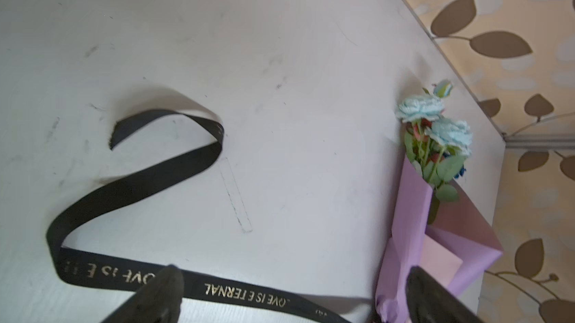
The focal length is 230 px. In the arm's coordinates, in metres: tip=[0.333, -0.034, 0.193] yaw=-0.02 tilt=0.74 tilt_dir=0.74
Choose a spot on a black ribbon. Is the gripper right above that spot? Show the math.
Black ribbon: at (92, 270)
Spot straight below the gripper: (198, 203)
Gap right in the image ≈ -0.087 m
Gap up in the image ≈ -0.046 m
Image right, in the arm's axes = (cos(yaw), sin(yaw)) = (cos(-0.02), sin(-0.02)) = (1.000, -0.020)
Image up, in the arm's axes = (-sin(yaw), cos(yaw)) = (0.020, 1.000)
Move = gap right · image right + gap up · image up = -0.087 · (1.000, -0.020) + (-0.046) · (0.020, 1.000) = (-0.088, -0.044) m
Goal = tip + move = (0.333, -0.034) + (-0.088, -0.044) = (0.245, -0.078) m
Length of the move = √((-0.088)² + (-0.044)²) = 0.098 m
Lined up (within 0.02 m)? 0.098 ≥ 0.02, so no
